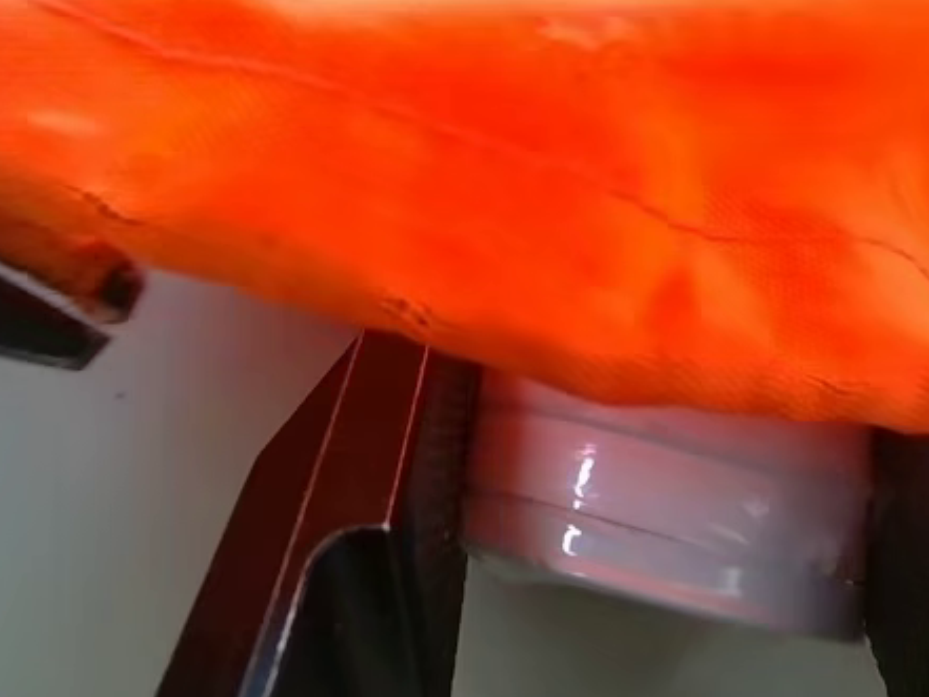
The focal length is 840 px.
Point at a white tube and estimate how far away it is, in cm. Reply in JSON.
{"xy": [668, 493], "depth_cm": 6.8}
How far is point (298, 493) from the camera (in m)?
0.058
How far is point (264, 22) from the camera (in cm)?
6.0
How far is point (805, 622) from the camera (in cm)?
7.0
